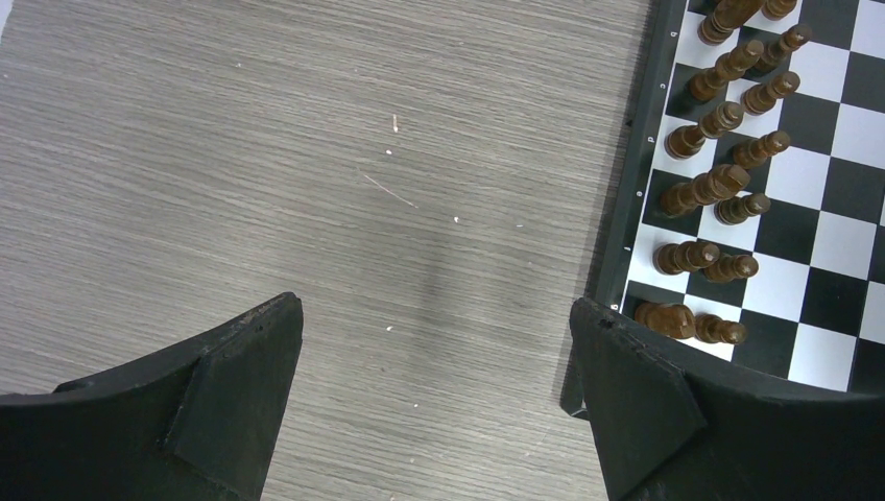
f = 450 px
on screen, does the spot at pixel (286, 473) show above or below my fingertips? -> Below
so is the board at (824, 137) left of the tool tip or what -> No
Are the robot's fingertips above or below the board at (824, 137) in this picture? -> Below
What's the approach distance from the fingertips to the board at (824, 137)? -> 5.0 inches
